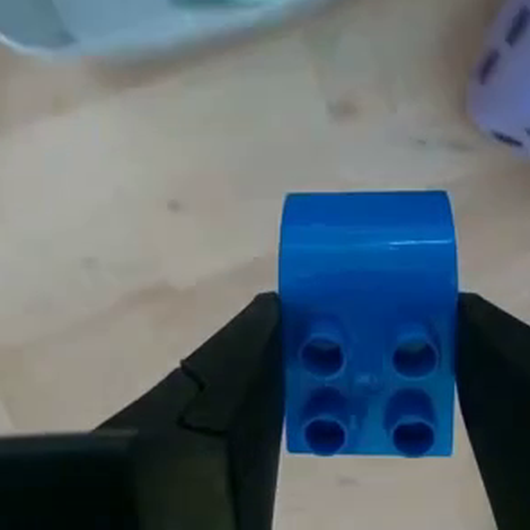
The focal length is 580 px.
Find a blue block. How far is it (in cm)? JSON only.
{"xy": [369, 252], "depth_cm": 9.8}
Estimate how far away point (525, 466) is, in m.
0.074
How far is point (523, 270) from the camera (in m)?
0.298
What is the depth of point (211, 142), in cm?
27.4
